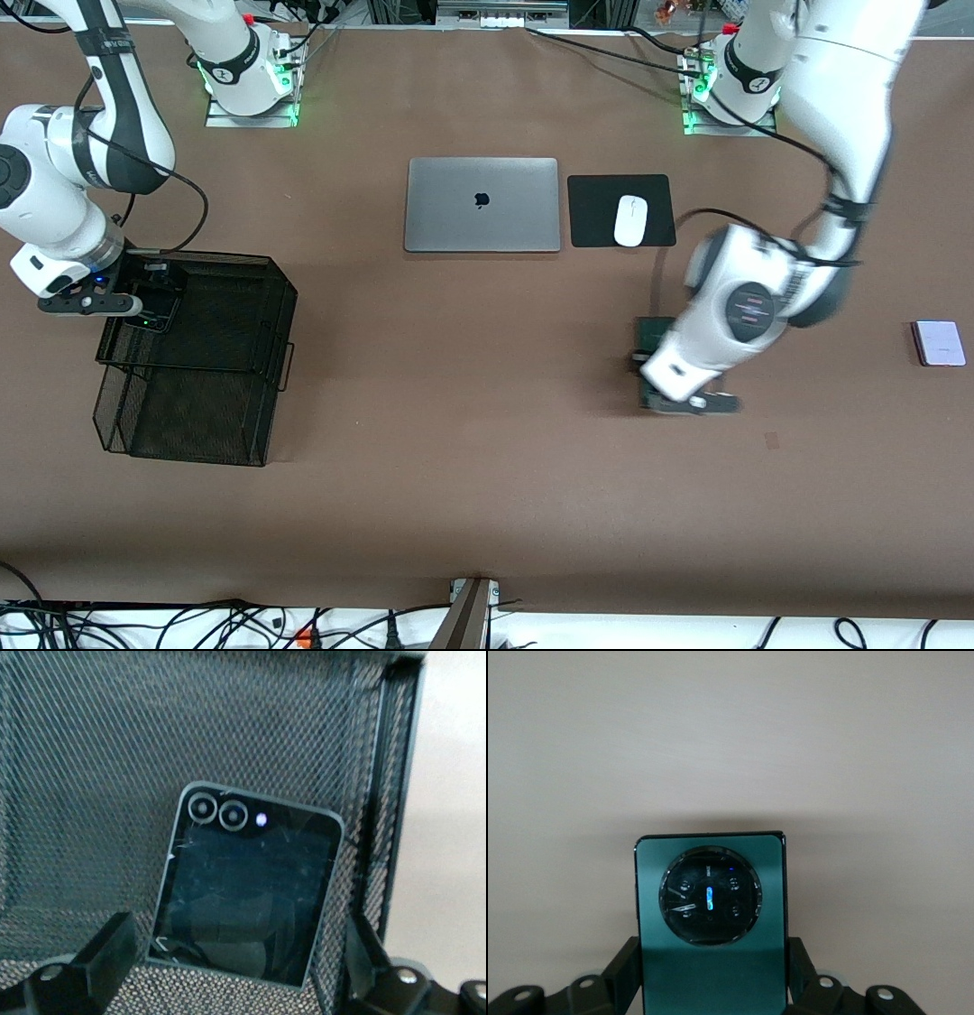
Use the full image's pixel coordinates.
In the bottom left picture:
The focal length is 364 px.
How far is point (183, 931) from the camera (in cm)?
15.7
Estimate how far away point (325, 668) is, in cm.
28.6
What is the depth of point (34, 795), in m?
0.28
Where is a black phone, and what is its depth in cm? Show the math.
Pixel: (245, 894)
Opposite edges: (225, 973), (266, 797)
Size in pixels = √((266 − 225)² + (973 − 797)²) = 181 px
Actual size ≈ 8.0 cm
Depth = focal length × actual size / size in pixels = 364 × 8.0 / 181 = 16.1 cm
